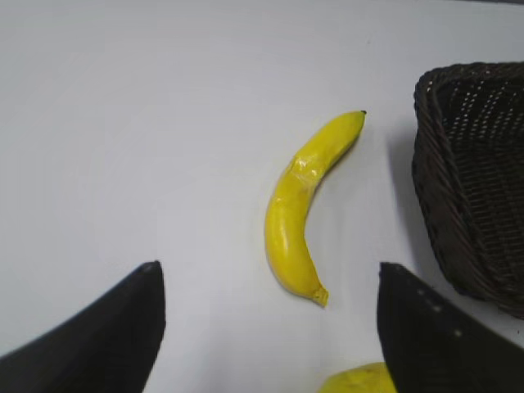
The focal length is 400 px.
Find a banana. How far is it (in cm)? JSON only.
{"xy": [300, 209], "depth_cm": 34.5}
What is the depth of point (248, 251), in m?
0.35
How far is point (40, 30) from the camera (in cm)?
44.1
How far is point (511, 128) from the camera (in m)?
0.40
